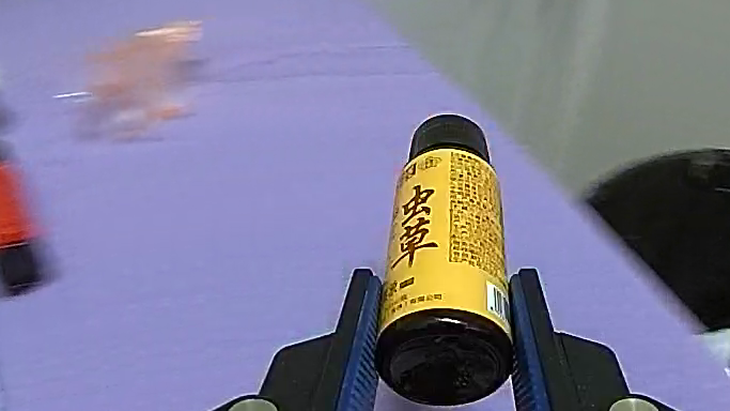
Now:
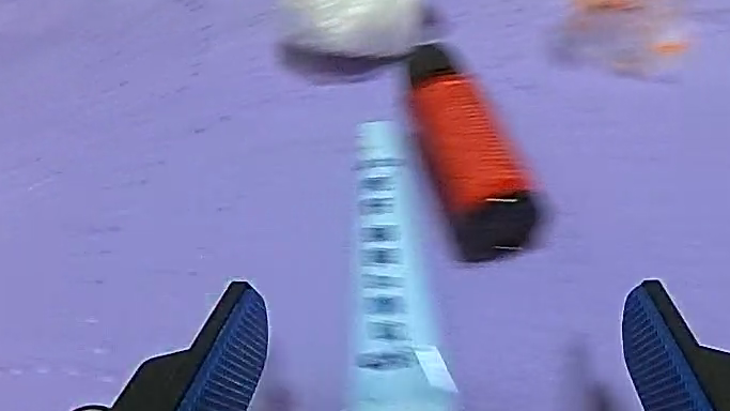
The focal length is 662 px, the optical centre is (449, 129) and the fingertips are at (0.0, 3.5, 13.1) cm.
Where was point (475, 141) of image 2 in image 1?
out of view
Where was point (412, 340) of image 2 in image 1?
out of view
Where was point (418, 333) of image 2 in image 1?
out of view
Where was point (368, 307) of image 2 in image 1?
out of view
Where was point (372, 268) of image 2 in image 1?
out of view
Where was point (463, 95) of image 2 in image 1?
out of view
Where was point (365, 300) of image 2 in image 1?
out of view
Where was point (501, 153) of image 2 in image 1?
[13, 217]
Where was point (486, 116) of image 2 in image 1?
[12, 193]
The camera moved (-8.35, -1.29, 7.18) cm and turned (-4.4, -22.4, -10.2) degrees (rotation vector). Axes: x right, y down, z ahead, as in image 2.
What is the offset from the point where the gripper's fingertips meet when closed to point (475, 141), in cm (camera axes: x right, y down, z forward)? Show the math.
Same point in image 1: out of view, so can't triangulate
Depth by eye ≈ 17.5 cm
Right of the camera = (x - centre x) · depth / focal length = (475 - 449) · 17.5 / 662 = 0.7 cm
Down from the camera = (y - centre y) · depth / focal length = (141 - 129) · 17.5 / 662 = 0.3 cm
Offset = (right, down, depth) - fingertips = (0.7, 0.3, 17.5) - (0.0, 3.5, 13.1) = (0.7, -3.2, 4.4) cm
Is that point where the fingertips would close? no
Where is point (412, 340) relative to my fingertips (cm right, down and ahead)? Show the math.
Same point in image 1: out of view, so can't triangulate
Depth by eye ≈ 14.5 cm
Right of the camera ≈ -0.8 cm
Down from the camera ≈ 4.8 cm
Offset = (right, down, depth) - fingertips = (-0.8, 4.8, 14.5) - (0.0, 3.5, 13.1) = (-0.8, 1.3, 1.4) cm
Is that point where the fingertips would close? maybe
